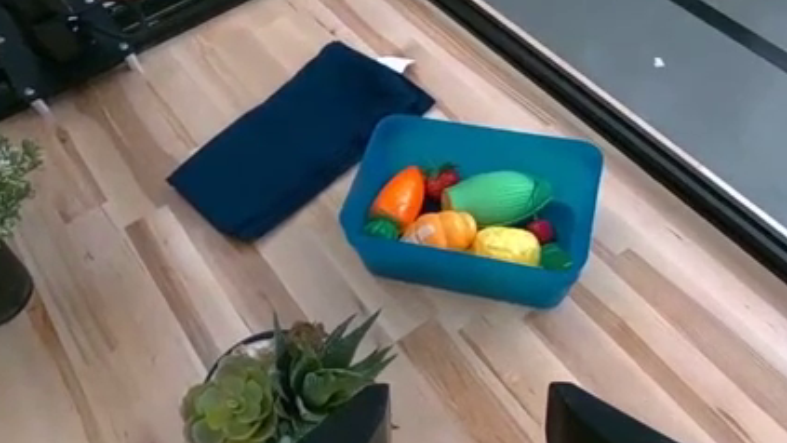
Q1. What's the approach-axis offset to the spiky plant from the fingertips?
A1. The along-axis distance from the fingertips to the spiky plant works out to 23.4 centimetres.

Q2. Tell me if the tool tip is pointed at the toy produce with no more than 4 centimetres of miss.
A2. No

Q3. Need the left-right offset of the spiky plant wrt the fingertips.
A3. With respect to the gripper tips, the lateral displacement of the spiky plant is 9.7 centimetres left.

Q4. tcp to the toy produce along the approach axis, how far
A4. In the pointing direction, the distance still to close between the jaws and the toy produce is 36.7 centimetres.

